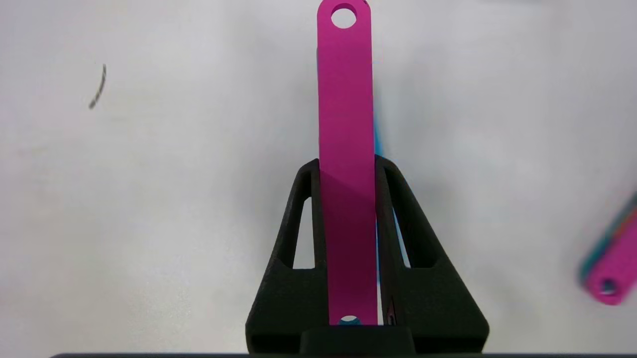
How much farther into the scene does point <176, 38> lie than the pink strip near <346, 100> (centimetres)? Roughly is fine. 8 cm farther.
What depth would a depth sensor at the camera report for point <220, 244> (centimetres)? Roughly is fine. Estimated at 18 cm.
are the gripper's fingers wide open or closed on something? they look closed on something
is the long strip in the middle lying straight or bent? straight
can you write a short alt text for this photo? a black gripper with a long magenta strip between its fingers above a whitish surface.
